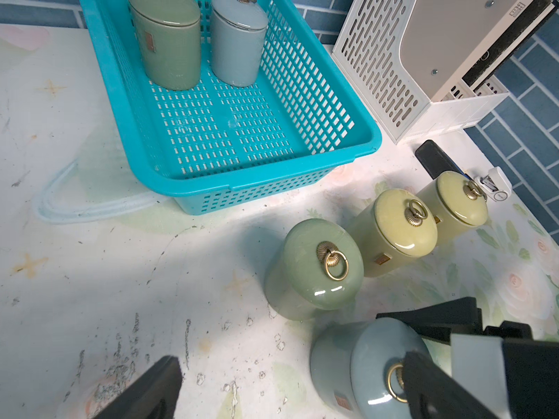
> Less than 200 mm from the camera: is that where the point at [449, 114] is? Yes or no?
No.
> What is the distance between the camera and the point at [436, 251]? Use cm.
Around 36.5 cm.
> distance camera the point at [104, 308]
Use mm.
Around 221 mm.
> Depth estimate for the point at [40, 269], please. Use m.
Around 0.223 m.
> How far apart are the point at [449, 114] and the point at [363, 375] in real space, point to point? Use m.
Around 0.499 m.
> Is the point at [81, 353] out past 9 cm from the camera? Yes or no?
Yes.
